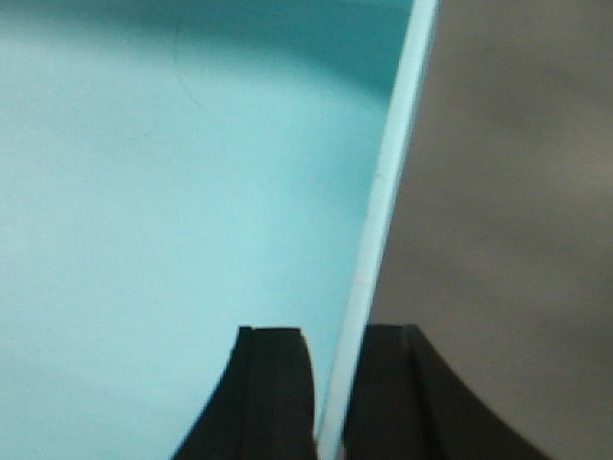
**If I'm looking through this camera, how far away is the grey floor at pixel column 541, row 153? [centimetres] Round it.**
Approx. 119 centimetres.

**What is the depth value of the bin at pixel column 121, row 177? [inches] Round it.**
Approx. 8 inches.

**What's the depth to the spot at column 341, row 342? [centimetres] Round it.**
Approx. 11 centimetres.

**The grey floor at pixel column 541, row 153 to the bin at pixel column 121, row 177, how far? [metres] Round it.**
Approx. 1.13 metres.

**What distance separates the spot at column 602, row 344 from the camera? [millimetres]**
Approx. 1150 millimetres.

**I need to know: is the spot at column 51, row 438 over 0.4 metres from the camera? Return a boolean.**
False

